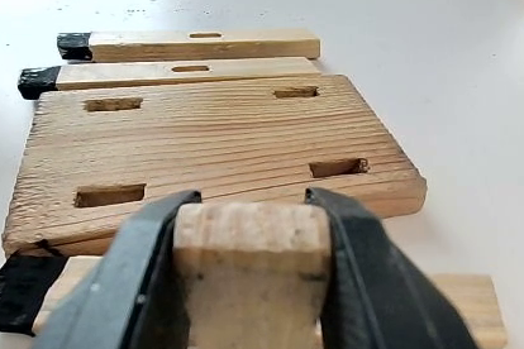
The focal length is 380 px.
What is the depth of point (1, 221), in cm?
21.1
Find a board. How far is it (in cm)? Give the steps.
Pixel: (113, 149)
Edges: (18, 177), (402, 152)
Size in the image = sqrt((402 - 18)^2 + (177 - 152)^2) = 385 px
Real size: about 21.6 cm
Depth = focal length * real size / size in the image = 380 * 21.6 / 385 = 21.3 cm
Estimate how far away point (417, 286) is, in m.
0.06
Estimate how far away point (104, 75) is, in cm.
28.6
